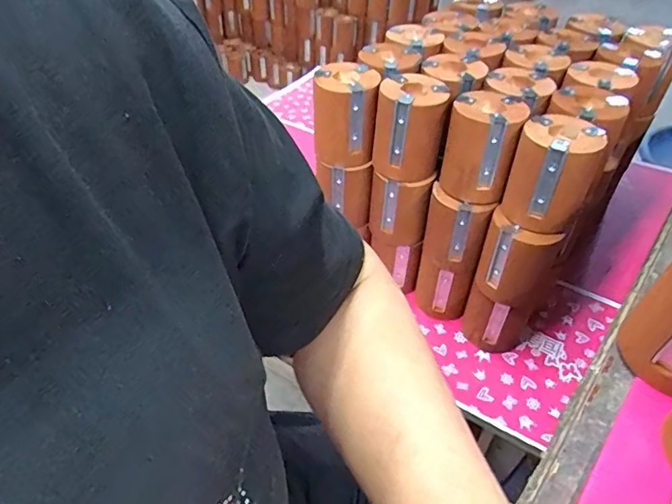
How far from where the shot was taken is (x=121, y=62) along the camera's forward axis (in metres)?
0.144

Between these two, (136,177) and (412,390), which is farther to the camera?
(412,390)

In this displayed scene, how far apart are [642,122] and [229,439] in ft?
2.631

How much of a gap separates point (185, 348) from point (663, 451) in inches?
13.45

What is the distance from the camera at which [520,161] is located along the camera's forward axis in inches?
20.68

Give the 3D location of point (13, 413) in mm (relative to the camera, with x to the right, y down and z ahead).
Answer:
(-70, 35, 109)

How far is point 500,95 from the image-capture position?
1.814 feet

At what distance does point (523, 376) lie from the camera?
644mm

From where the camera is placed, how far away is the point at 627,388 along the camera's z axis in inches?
14.71

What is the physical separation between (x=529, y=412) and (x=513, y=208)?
25.2cm

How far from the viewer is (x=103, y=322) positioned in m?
0.126

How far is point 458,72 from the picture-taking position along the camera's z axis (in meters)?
0.598

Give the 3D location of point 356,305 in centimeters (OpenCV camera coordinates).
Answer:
(1.1, 2.9, 27.3)

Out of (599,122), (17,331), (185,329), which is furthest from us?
(599,122)

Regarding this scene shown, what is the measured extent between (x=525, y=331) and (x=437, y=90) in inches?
14.25

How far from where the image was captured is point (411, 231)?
0.648 m

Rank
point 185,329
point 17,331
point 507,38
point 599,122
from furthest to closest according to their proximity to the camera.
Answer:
point 507,38
point 599,122
point 185,329
point 17,331

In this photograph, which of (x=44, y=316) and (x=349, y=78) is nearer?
(x=44, y=316)

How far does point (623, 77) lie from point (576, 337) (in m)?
0.346

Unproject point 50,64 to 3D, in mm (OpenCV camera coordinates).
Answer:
(-77, -51, 135)

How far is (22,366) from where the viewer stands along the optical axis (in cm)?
11.2

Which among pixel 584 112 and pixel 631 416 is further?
pixel 584 112

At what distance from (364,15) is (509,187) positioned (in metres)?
1.286
